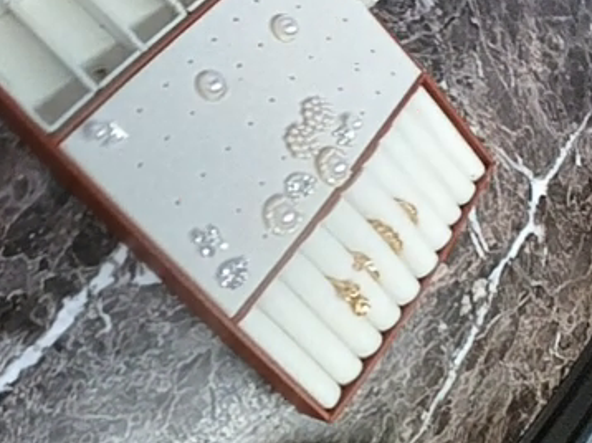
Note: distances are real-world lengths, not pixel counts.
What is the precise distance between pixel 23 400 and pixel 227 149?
0.121m

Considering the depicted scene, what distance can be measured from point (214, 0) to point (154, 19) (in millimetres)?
26

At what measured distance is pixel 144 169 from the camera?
19.4 cm

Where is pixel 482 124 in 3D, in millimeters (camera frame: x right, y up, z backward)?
(109, 54, -317)

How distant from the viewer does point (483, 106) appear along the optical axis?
32.0 cm

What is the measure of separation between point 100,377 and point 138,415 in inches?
0.85

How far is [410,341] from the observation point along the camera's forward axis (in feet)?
0.894

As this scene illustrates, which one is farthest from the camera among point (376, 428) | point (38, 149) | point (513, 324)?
point (513, 324)

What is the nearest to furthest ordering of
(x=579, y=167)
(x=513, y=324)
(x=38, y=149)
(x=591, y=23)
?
(x=38, y=149) < (x=513, y=324) < (x=579, y=167) < (x=591, y=23)

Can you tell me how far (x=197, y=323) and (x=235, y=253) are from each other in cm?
3.6

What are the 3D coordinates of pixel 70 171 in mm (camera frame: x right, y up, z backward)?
(-76, 17, -181)

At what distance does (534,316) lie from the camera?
1.056ft

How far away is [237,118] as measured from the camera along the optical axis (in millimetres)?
214

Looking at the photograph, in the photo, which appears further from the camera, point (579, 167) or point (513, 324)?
point (579, 167)

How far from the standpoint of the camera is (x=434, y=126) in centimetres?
26.7

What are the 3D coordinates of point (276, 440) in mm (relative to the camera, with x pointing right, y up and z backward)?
(-6, -94, -232)

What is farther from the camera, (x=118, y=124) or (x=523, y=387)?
(x=523, y=387)

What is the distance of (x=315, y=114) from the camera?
0.227 metres

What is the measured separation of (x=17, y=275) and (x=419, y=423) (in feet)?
0.657

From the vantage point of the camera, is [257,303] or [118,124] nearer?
[118,124]

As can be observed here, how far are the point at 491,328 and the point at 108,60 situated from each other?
0.240 meters

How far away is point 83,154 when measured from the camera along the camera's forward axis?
18.3cm

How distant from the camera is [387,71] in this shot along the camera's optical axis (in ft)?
0.833
